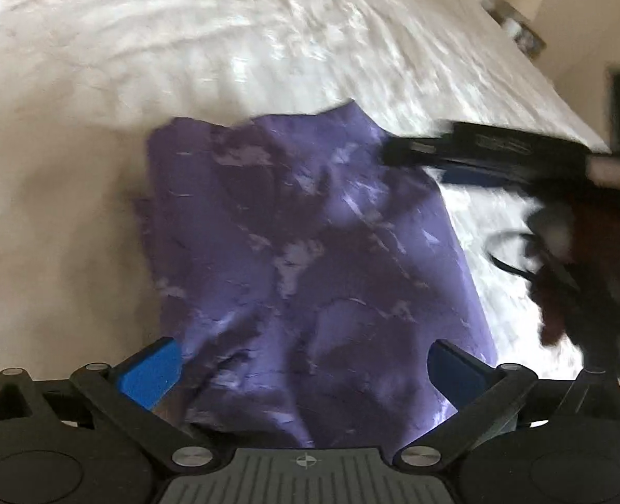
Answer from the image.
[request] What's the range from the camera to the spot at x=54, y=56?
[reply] Approximately 233 millimeters.
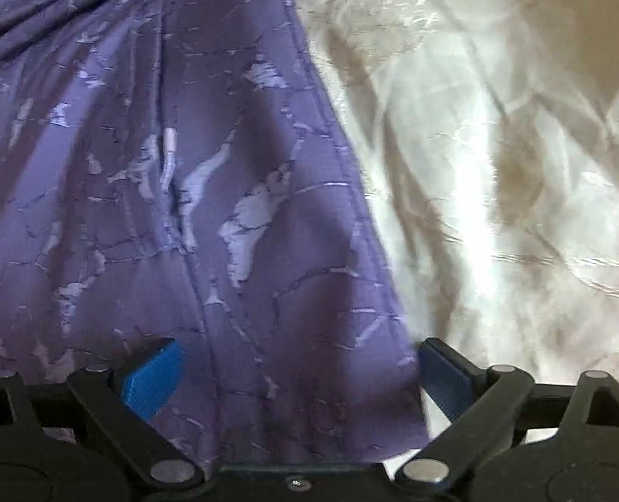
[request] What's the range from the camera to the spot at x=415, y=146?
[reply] Approximately 144 millimeters.
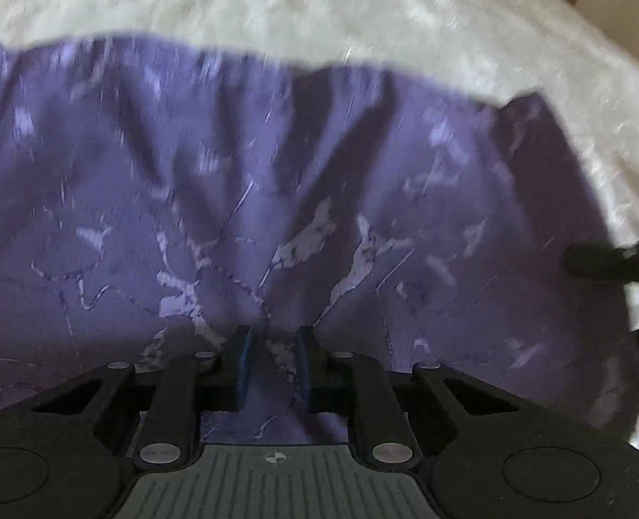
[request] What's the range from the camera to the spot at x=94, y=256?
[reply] Approximately 135 millimeters.
